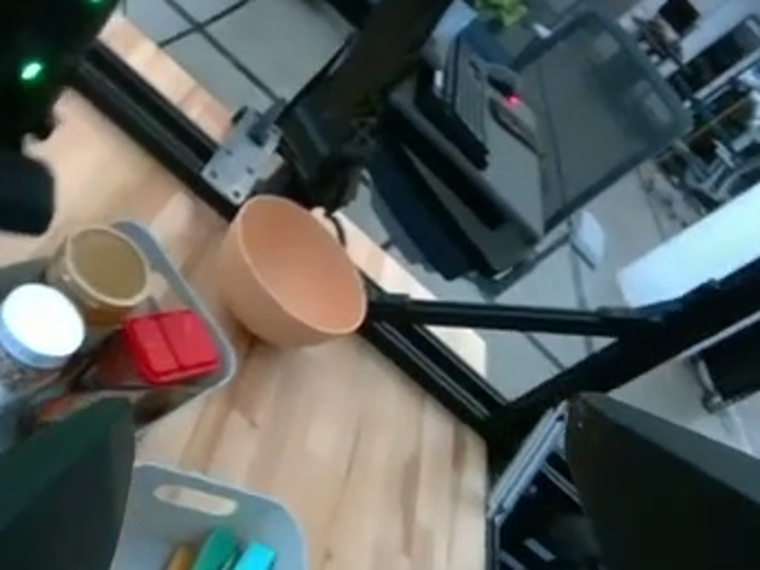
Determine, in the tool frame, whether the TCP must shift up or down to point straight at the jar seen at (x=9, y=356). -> Go down.
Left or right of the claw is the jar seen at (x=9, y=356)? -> The answer is left.
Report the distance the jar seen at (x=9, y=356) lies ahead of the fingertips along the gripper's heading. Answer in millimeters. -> Looks like 236 millimeters.
